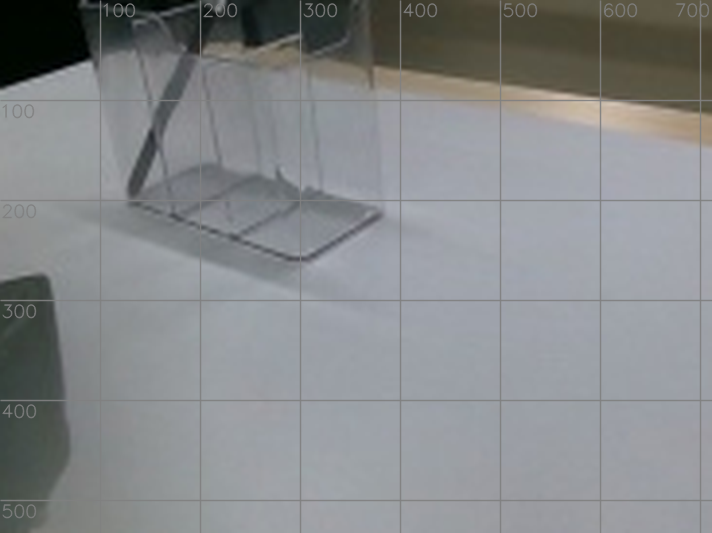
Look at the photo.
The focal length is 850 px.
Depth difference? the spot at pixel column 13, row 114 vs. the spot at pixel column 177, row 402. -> 30.2 cm.
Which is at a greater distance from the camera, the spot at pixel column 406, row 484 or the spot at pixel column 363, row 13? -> The spot at pixel column 363, row 13.
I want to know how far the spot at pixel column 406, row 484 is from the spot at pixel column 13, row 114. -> 45.5 cm.
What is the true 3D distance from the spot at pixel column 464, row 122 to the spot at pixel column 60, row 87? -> 32.1 cm.
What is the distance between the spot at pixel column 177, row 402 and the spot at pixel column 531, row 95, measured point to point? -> 38.6 cm.
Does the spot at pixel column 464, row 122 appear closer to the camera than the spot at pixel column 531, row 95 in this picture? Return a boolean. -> True
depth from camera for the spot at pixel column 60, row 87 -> 63.1 cm.
